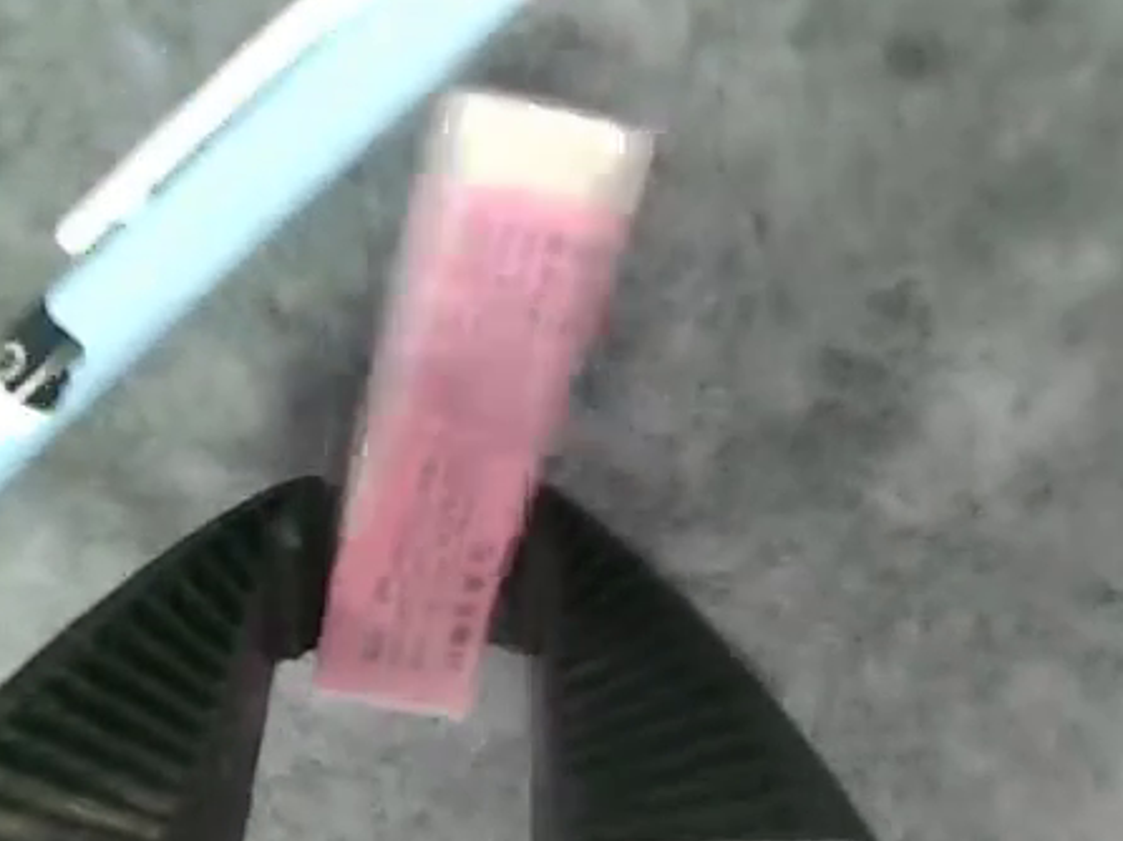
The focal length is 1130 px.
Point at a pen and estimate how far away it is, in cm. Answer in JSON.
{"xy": [157, 298], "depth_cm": 10.6}
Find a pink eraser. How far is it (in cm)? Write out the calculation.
Position in the image: (484, 361)
Edge pixels: (378, 703), (551, 106)
Span in pixels = √((551 − 378)² + (703 − 106)²) = 622 px
Physical span ≈ 6.0 cm
Distance from the camera = focal length × physical span ÷ span in pixels = 1130 × 6.0 ÷ 622 = 10.9 cm
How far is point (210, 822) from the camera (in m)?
0.088
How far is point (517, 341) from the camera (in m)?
0.101
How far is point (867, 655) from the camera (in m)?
0.126
